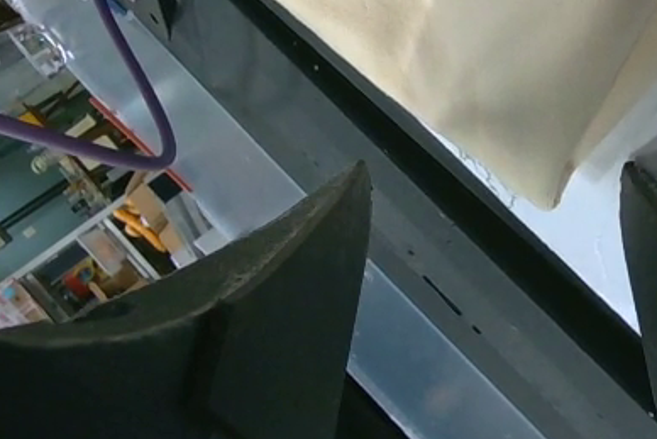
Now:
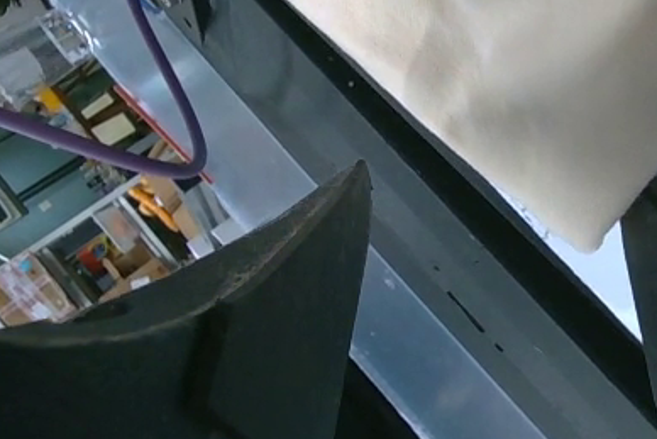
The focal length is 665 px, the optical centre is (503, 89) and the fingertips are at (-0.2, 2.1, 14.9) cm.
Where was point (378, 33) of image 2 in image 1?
out of view
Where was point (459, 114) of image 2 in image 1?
[411, 69]
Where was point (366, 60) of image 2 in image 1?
[318, 23]
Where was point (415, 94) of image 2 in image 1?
[369, 55]
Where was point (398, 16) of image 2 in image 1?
out of view
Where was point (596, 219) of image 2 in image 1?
[550, 167]
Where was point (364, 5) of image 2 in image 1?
out of view
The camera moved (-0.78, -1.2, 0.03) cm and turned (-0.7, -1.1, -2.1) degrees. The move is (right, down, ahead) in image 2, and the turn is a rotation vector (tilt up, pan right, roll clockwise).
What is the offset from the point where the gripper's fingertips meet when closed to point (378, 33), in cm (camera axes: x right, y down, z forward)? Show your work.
In image 1: out of view, so can't triangulate
Depth by eye ≈ 14.6 cm
Right of the camera = (x - centre x) × depth / focal length = (378 - 503) × 14.6 / 665 = -2.7 cm
Down from the camera = (y - centre y) × depth / focal length = (33 - 89) × 14.6 / 665 = -1.2 cm
From the fingertips = (right, down, depth) - fingertips = (-2.7, -1.2, 14.6) - (-0.2, 2.1, 14.9) = (-2.5, -3.3, -0.3) cm
Is that point where the fingertips would close? no
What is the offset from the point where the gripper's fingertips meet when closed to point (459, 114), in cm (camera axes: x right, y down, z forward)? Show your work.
In image 1: (411, 69)
Lens distortion: small
Corrected for the turn = (411, 69) rotated by (0.7, 1.1, 2.1) degrees = (425, 58)
Shift in y = 58 - 114 = -56 px
Pixels from centre = 58 - 89 = -31 px
Depth = (focal length × move down - pixels from centre × move ahead) / shift = (665 × (-1.2) - (-31) × 0.03) / (-56) = (-798 - (-0.93)) / (-56) = -797.07 / (-56) = 14.2 cm
Right of the camera = (x - centre x) × depth / focal length = (459 - 503) × 14.2 / 665 = -0.9 cm
Down from the camera = (y - centre y) × depth / focal length = (114 - 89) × 14.2 / 665 = 0.5 cm
From the fingertips = (right, down, depth) - fingertips = (-0.9, 0.5, 14.2) - (-0.2, 2.1, 14.9) = (-0.7, -1.6, -0.7) cm
Is that point where the fingertips would close? maybe
